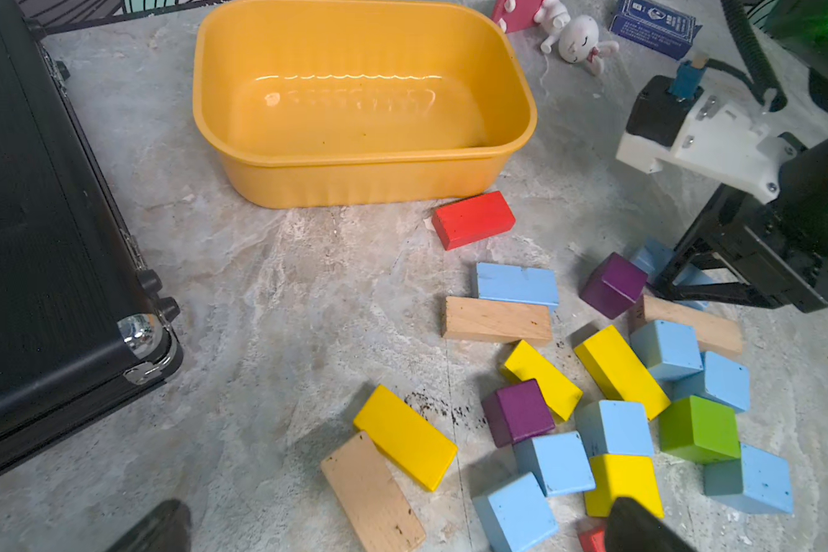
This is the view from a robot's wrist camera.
In the camera's image, would moving the blue brick at pixel <517, 284> straight to the left head it toward the wooden brick at pixel <372, 501>?
=> yes
The wooden brick at pixel <372, 501> is not as close as the blue brick at pixel <517, 284> to which side edge of the photo, left or right?
=> right
